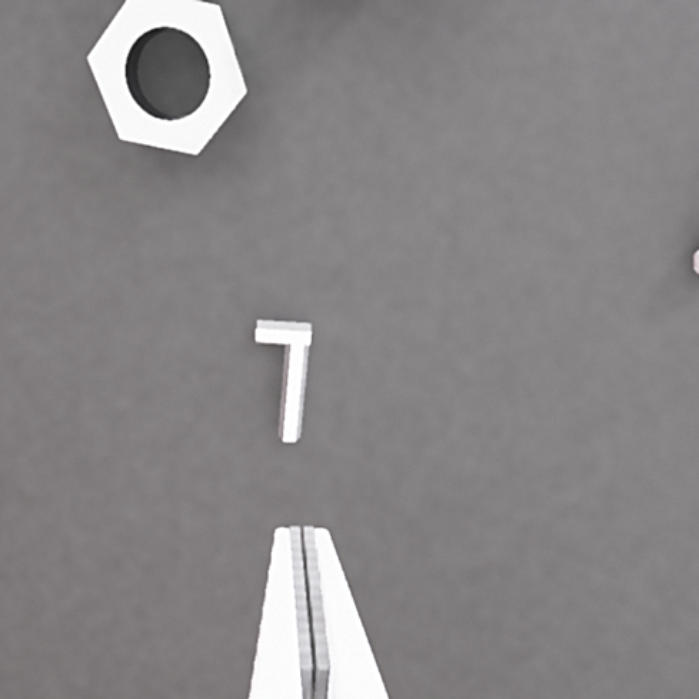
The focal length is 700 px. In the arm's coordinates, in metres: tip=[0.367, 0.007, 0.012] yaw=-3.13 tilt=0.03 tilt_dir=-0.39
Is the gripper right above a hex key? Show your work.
Hex key: at (292, 370)
Where the gripper would land: (290, 351)
Error right in the picture ≈ 0.001 m
Error up in the picture ≈ -0.008 m
Picture right, in the arm's axes = (cos(yaw), sin(yaw)) = (cos(-3.13), sin(-3.13)) = (-1.000, -0.012)
Picture up, in the arm's axes = (-sin(yaw), cos(yaw)) = (0.012, -1.000)
Move = error right · picture right + error up · picture up = 0.001 · (-1.000, -0.012) + (-0.008) · (0.012, -1.000) = (-0.001, 0.008) m
Target = tip + move = (0.367, 0.007) + (-0.001, 0.008) = (0.366, 0.015) m
Length of the move = √((-0.001)² + 0.008²) = 0.008 m
Lined up (within 0.02 m)? 0.008 < 0.02, so yes
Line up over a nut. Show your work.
Nut: at (125, 79)
Where the gripper would land: (290, 351)
Error right in the picture ≈ -0.050 m
Error up in the picture ≈ 0.085 m
Picture right, in the arm's axes = (cos(yaw), sin(yaw)) = (cos(-3.13), sin(-3.13)) = (-1.000, -0.012)
Picture up, in the arm's axes = (-sin(yaw), cos(yaw)) = (0.012, -1.000)
Move = error right · picture right + error up · picture up = -0.050 · (-1.000, -0.012) + 0.085 · (0.012, -1.000) = (0.051, -0.084) m
Target = tip + move = (0.367, 0.007) + (0.051, -0.084) = (0.418, -0.077) m
Length of the move = √(0.051² + (-0.084)²) = 0.098 m
Lined up to begin with (within 0.02 m)? 0.098 ≥ 0.02, so no
